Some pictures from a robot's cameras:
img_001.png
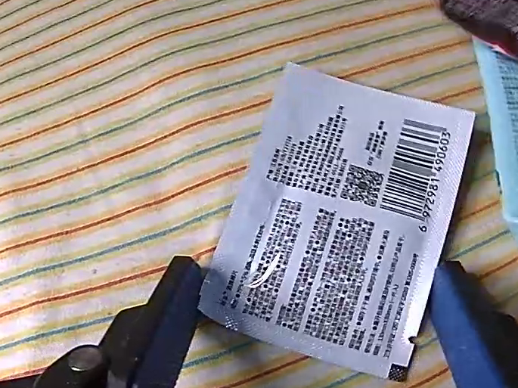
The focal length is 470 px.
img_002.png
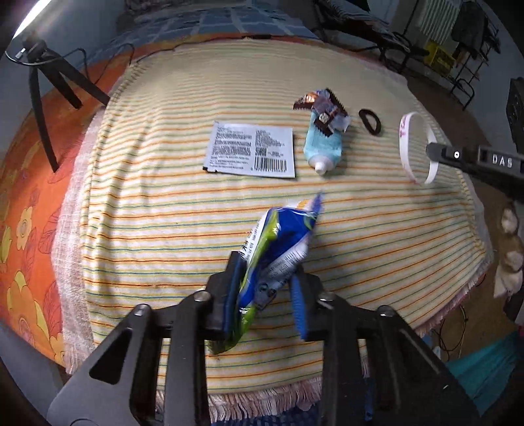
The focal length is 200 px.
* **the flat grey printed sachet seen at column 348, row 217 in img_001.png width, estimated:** 5.8cm
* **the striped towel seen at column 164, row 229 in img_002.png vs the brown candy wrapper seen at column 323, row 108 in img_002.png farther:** the brown candy wrapper
